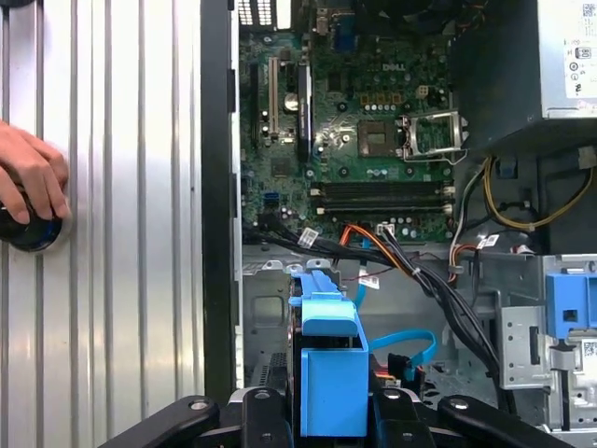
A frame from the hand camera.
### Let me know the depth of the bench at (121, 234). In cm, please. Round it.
About 43 centimetres

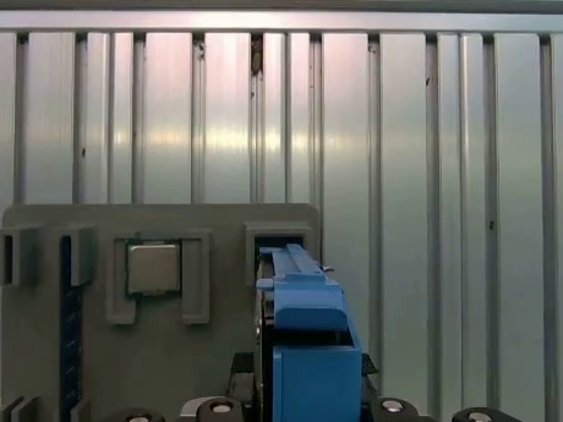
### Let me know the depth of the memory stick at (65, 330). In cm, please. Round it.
About 29 centimetres

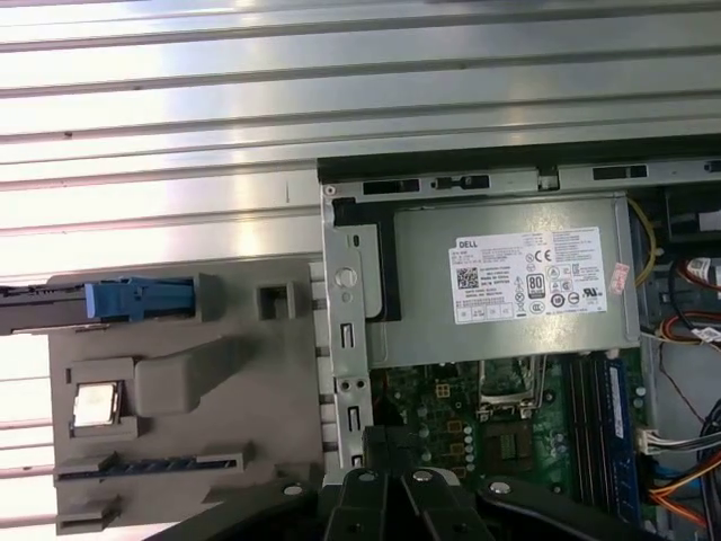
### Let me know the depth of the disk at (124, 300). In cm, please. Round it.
About 23 centimetres

